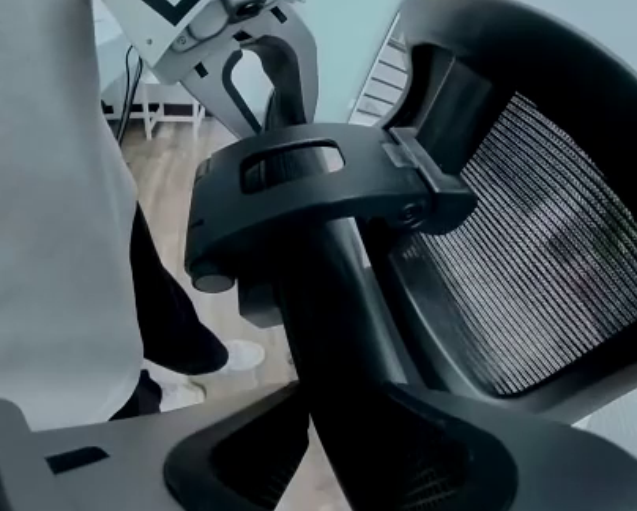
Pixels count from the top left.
The distance between the camera and pixel <208, 387> comes out to 0.761 meters.
Between pixel <342, 115> and pixel <264, 355>, the distance is 1.933 meters.
The depth at pixel <142, 167> is 1.190 meters.
From the viewpoint of this photo, pixel <219, 57> is 0.139 meters away.
Given pixel <342, 115> and pixel <264, 355>, the farther one from the lens is pixel <342, 115>.
